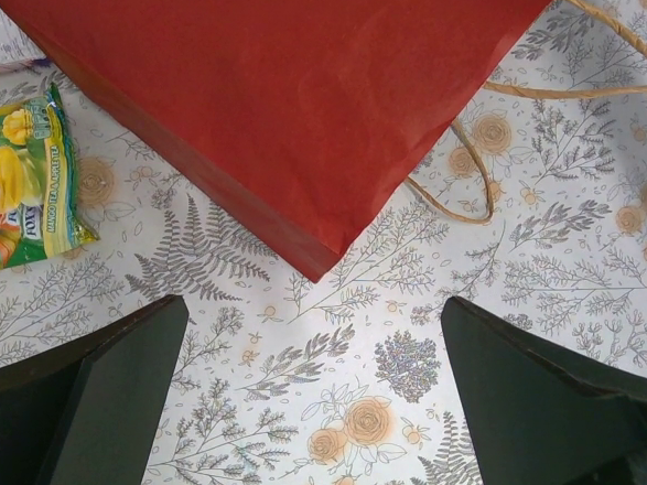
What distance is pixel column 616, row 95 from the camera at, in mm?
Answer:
431 mm.
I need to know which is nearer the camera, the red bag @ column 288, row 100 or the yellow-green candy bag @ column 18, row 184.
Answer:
The red bag.
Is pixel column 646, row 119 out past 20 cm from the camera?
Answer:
Yes.
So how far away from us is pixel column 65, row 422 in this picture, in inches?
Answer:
3.1 in.
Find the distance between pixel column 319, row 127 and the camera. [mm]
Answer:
229 mm.
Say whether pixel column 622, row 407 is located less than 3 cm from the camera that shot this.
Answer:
No.
